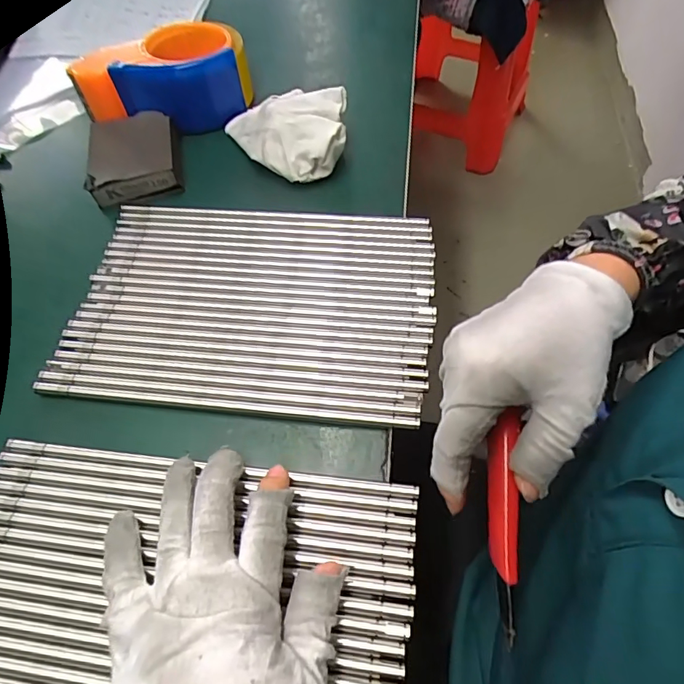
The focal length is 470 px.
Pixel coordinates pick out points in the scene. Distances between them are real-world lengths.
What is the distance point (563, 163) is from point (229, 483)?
5.232 feet

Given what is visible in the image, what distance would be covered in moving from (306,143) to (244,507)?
0.885ft

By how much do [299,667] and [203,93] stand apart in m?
0.42

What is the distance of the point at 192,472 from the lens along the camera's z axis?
0.26 meters

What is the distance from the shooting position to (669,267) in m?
0.24

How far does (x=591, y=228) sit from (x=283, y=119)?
0.24m

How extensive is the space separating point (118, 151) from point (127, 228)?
0.08 metres

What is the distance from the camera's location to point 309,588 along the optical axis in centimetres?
21.6

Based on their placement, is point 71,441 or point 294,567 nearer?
point 294,567

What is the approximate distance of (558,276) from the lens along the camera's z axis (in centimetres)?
23.9

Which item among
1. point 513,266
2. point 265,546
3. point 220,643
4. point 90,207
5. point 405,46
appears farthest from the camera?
point 513,266

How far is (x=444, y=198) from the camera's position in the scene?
53.11 inches

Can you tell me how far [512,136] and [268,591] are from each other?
152.9 centimetres

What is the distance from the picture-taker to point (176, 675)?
0.19 m

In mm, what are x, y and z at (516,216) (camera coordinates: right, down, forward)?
(530, -382, 1439)

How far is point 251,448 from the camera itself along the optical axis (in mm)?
285

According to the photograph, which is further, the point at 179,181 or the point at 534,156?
the point at 534,156

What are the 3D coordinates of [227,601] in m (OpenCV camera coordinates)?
(-0.051, 0.115, 0.209)

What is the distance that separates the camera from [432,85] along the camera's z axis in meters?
1.53

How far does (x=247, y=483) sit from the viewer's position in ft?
0.87

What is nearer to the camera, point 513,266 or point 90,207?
point 90,207

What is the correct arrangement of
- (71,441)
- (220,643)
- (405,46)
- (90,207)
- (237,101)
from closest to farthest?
(220,643), (71,441), (90,207), (237,101), (405,46)

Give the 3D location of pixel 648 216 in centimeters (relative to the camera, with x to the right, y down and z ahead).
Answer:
(17.1, -7.0, 26.4)
